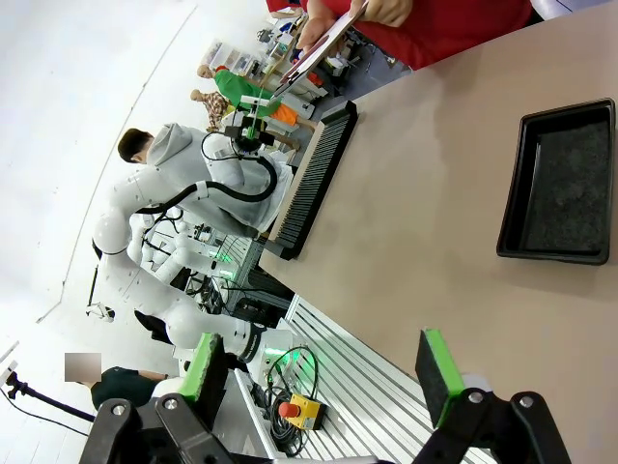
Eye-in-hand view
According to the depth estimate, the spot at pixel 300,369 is thirty-eight inches from the camera.
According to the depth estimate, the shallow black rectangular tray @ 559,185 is thirteen inches from the camera.
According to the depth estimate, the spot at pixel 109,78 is one hundred fifty-five inches from the camera.
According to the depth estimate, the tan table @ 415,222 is twenty-two inches from the camera.
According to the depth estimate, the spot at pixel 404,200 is twenty-four inches from the camera.
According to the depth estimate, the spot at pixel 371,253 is twenty-five inches from the camera.
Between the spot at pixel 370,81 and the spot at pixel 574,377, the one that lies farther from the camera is the spot at pixel 370,81.
